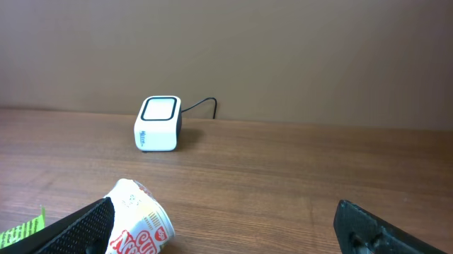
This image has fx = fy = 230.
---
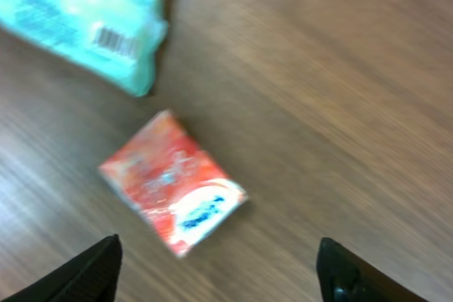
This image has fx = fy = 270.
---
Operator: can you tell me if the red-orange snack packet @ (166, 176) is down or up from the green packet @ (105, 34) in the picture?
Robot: down
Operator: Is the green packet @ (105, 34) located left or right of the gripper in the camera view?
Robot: left
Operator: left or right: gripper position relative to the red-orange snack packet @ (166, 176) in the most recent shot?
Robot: right
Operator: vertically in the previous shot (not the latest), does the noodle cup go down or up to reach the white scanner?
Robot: up
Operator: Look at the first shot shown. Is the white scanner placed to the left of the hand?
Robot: Yes
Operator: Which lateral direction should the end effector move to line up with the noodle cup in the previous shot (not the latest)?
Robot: left
